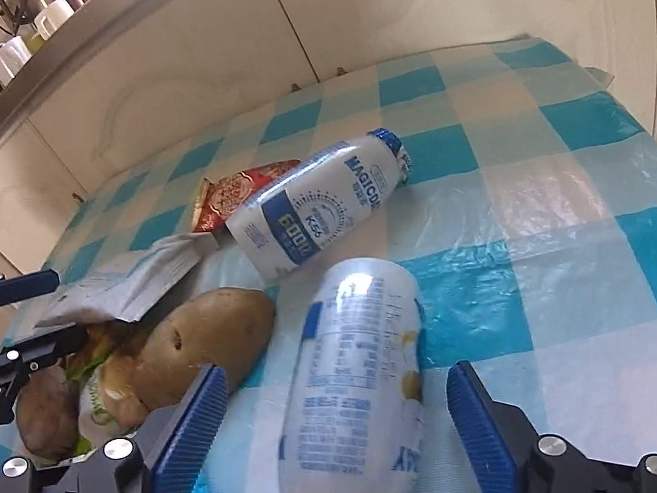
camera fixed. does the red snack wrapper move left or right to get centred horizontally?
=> right
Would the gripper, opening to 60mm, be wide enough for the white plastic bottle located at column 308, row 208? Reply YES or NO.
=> YES
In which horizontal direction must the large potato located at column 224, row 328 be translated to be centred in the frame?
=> right
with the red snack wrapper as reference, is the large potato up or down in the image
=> down
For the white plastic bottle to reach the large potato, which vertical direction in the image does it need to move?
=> down
